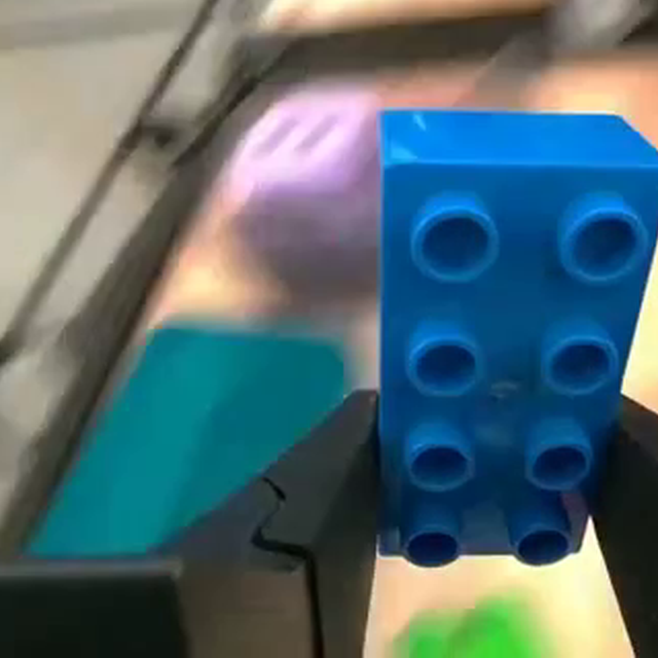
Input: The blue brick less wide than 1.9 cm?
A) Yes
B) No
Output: B
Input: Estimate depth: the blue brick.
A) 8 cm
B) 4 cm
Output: A
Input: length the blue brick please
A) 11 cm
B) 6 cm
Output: B
